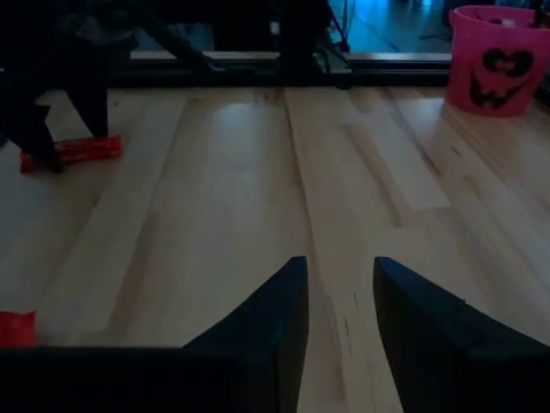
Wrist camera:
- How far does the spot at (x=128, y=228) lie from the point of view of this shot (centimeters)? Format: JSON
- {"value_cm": 31.0}
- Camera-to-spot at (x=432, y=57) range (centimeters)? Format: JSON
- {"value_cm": 60.6}
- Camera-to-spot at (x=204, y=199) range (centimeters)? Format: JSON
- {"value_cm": 34.3}
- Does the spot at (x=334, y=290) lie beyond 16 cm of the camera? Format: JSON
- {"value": true}
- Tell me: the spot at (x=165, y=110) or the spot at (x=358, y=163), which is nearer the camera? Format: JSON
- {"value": "spot at (x=358, y=163)"}
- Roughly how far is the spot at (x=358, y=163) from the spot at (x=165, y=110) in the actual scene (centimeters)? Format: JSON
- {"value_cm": 26.3}
